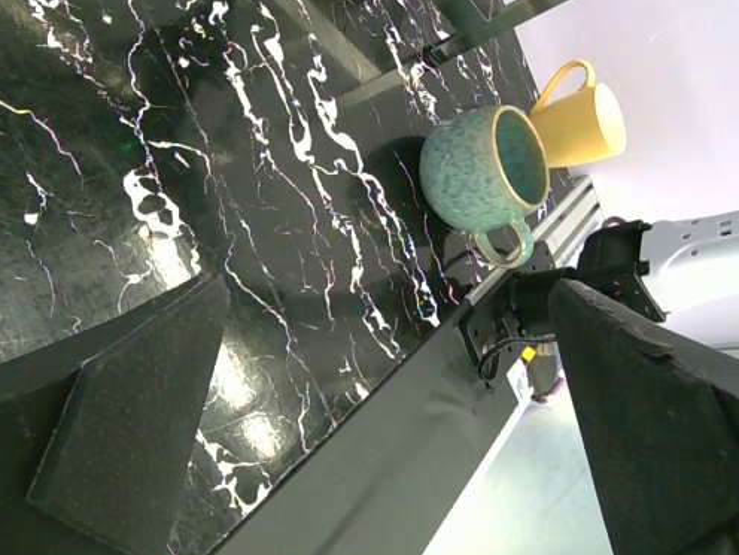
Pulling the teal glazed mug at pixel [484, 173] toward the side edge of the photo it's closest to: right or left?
right
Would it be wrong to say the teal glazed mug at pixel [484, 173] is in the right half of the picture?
no
